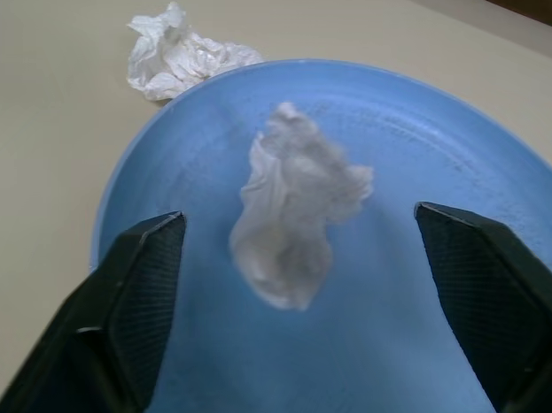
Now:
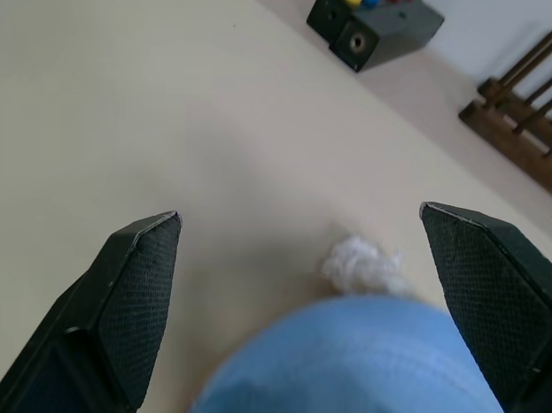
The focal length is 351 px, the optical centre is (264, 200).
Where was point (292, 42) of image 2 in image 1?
out of view
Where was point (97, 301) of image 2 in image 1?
on the gripper
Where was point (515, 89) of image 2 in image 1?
out of view
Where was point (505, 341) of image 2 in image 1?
on the gripper
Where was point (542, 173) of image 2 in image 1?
[510, 5]
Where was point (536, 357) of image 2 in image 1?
on the gripper
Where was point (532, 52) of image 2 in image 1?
out of view
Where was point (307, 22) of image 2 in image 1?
out of view
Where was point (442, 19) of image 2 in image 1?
out of view
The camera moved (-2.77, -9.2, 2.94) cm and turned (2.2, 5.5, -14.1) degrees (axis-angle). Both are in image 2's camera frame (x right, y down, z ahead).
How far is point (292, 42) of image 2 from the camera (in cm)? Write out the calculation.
Match in image 1: out of view, so can't triangulate
Depth by eye ≈ 31.9 cm
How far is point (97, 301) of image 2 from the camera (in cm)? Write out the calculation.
Match in image 1: it moves with the camera, so can't triangulate
Depth by eye ≈ 6.0 cm
